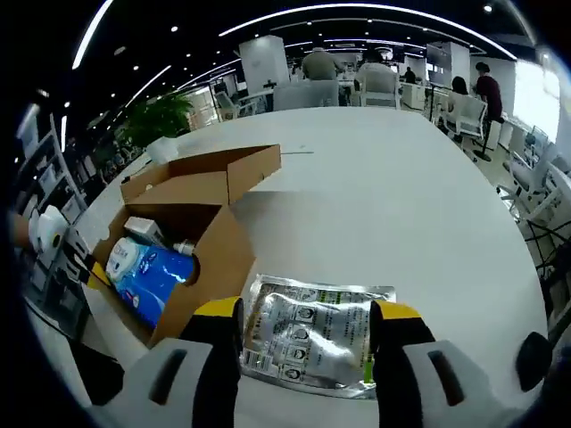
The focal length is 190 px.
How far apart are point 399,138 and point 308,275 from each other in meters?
0.484

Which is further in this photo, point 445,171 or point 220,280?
point 445,171

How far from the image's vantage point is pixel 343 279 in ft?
0.649

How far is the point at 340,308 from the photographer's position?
0.569 ft

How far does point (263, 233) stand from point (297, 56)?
6379mm

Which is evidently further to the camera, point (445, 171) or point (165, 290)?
point (445, 171)

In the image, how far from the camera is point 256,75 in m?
3.980

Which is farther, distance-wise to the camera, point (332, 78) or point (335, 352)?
point (332, 78)

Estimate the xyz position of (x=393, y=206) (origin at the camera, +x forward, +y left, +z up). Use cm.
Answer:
(26.7, -14.5, 1.8)

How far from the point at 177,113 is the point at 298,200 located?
0.720m

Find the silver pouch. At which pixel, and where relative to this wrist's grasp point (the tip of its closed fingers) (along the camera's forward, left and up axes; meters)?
(312, 334), offset (0.031, -0.001, -0.059)

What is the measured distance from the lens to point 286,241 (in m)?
0.252

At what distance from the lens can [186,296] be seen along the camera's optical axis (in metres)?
0.121

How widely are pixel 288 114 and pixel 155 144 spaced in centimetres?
66.0

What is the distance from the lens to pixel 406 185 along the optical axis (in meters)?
0.300

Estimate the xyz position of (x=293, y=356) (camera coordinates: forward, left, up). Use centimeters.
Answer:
(14.5, 0.7, -13.3)

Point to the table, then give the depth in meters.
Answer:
[401,205], 0.265 meters

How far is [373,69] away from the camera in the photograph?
156.8 centimetres

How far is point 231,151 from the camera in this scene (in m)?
0.315
